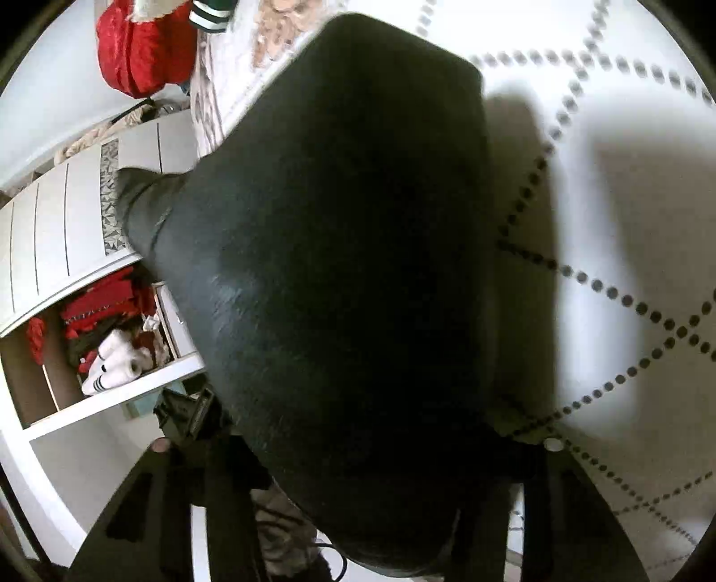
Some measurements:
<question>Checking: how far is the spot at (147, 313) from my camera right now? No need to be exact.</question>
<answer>4 feet</answer>
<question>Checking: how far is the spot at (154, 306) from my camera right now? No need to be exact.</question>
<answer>4 feet</answer>
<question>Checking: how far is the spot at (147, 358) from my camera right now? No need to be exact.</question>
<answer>4 feet</answer>
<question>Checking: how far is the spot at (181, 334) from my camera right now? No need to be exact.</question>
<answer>5 feet</answer>
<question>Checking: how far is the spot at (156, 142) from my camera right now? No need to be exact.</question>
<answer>4 feet</answer>
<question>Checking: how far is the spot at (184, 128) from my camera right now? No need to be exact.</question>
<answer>4 feet</answer>
